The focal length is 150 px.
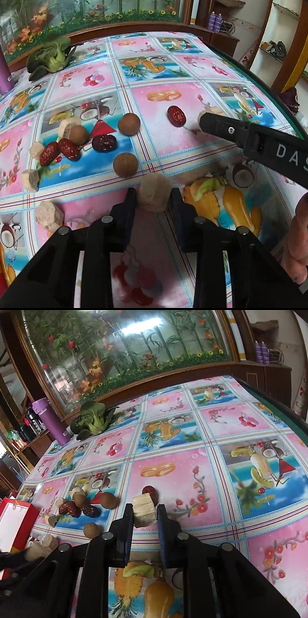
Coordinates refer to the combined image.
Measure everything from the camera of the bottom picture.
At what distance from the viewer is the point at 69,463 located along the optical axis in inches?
13.58

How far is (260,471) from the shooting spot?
154 mm

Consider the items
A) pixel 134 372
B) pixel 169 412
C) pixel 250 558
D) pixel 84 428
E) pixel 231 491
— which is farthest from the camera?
pixel 134 372

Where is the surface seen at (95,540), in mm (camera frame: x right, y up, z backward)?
(-32, -42, -68)

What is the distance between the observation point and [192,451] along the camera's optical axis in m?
0.225

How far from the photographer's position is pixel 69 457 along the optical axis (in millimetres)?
376

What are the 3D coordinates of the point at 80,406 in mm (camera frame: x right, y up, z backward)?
(-719, 578, -1231)

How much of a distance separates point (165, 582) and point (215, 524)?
0.253ft

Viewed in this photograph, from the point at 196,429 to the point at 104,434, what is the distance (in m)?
0.261

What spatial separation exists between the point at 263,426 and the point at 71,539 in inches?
14.87

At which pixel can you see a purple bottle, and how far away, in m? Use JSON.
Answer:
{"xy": [51, 420], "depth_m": 0.436}

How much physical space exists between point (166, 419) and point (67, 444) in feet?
1.252

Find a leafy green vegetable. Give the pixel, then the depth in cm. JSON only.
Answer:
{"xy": [92, 420], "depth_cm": 38.2}

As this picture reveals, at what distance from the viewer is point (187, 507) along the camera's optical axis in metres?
0.159

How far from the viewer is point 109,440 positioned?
1.162 ft

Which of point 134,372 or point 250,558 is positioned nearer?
point 250,558

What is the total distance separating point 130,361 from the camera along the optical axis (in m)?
1.025

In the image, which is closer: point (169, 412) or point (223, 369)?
point (169, 412)

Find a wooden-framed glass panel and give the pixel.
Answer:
(123,345)

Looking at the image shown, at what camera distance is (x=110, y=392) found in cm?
113.0
